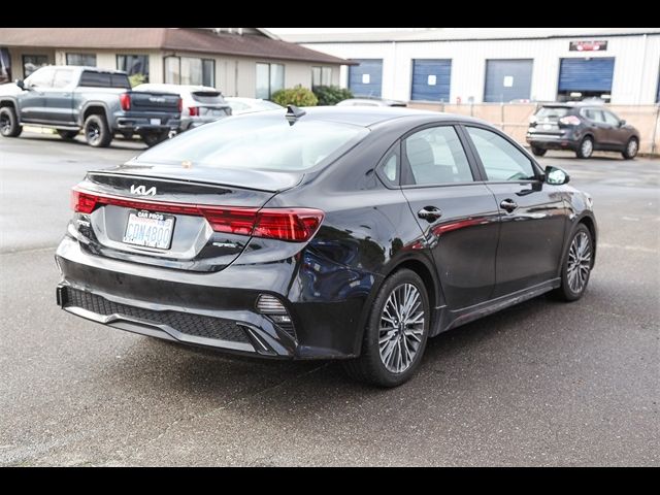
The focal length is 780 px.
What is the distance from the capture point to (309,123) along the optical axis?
5.08 meters

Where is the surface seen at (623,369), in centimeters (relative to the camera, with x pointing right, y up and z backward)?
(187, -78, -500)

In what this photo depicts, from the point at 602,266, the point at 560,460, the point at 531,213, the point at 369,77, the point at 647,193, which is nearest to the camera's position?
the point at 560,460

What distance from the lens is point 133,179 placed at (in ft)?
14.1

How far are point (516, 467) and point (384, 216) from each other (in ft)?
5.02

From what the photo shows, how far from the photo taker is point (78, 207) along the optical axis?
14.9 feet

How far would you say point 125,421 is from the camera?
13.0ft

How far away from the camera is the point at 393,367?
4531mm

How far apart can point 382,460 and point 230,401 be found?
1.04 m

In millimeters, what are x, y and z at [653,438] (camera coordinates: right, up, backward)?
(1639, -970, -3969)

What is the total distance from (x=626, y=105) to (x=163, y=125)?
59.8ft

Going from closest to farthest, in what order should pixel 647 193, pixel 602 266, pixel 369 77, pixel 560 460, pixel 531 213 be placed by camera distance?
pixel 560 460, pixel 531 213, pixel 602 266, pixel 647 193, pixel 369 77

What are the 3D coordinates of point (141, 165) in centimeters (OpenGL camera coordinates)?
(-111, 48, -461)

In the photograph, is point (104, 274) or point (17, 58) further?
point (17, 58)

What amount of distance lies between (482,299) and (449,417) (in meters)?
1.34

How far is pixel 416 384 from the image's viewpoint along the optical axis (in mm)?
4652

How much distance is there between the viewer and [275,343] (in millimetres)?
3936

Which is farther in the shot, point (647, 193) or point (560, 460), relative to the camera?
point (647, 193)

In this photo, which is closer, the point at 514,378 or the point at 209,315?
the point at 209,315

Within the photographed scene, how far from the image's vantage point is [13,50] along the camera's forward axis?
34156 millimetres

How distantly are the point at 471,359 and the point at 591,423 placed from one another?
3.65ft

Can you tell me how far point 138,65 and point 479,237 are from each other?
91.8ft

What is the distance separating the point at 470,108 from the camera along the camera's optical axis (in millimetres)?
33250
